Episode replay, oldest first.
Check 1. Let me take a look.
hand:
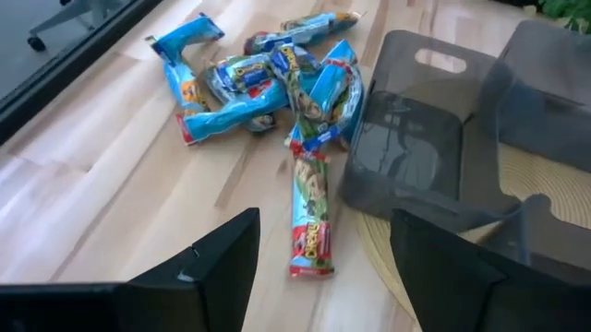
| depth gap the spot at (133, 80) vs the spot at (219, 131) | 52 mm |
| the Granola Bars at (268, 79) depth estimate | 332 mm |
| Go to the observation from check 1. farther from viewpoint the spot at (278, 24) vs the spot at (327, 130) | the spot at (278, 24) |
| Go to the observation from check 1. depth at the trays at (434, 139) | 353 mm |
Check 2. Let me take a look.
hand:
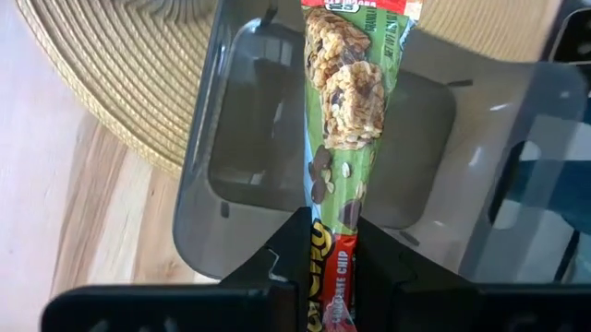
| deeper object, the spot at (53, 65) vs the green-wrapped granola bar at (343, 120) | the spot at (53, 65) |
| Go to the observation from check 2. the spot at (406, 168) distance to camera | 238 mm |
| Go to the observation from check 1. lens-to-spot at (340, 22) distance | 432 mm |
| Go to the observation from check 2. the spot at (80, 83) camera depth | 167 mm |
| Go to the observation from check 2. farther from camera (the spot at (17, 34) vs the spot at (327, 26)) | the spot at (17, 34) |
